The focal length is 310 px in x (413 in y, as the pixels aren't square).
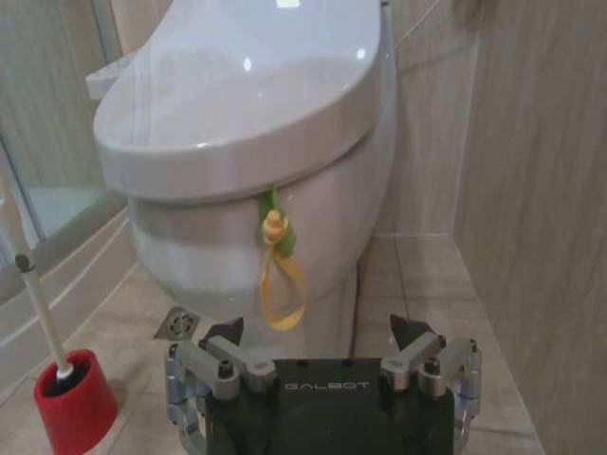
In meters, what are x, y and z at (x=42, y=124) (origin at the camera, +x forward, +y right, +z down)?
(0.766, -0.661, -0.201)

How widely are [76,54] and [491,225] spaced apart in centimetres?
114.4

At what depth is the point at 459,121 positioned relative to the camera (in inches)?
34.56

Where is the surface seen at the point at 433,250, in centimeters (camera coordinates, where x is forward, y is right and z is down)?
(94.2, 39.2, 4.4)

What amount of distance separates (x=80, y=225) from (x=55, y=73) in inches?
11.93

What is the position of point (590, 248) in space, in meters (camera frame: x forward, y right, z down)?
(0.424, 0.395, 0.018)

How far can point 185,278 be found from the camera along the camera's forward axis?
29.4 centimetres

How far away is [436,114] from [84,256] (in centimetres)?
101.3

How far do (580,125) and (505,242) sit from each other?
258 millimetres

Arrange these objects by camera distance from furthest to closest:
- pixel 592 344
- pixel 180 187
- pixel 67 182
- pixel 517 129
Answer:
pixel 67 182 → pixel 517 129 → pixel 592 344 → pixel 180 187

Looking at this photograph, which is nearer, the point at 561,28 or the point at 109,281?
the point at 561,28

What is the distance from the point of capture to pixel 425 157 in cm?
92.7

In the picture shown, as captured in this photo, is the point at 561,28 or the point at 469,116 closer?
the point at 561,28

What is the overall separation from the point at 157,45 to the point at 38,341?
541 millimetres

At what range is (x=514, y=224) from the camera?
62.8 centimetres

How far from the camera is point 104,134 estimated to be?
0.29m

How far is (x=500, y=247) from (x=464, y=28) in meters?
0.45

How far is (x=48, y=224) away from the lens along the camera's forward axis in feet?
2.43

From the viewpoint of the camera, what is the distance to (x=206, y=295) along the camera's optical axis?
297 mm

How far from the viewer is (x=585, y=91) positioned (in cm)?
43.9

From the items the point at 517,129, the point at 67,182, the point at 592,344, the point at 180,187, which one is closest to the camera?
the point at 180,187

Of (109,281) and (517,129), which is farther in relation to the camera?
(109,281)

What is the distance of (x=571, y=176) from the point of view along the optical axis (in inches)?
18.23
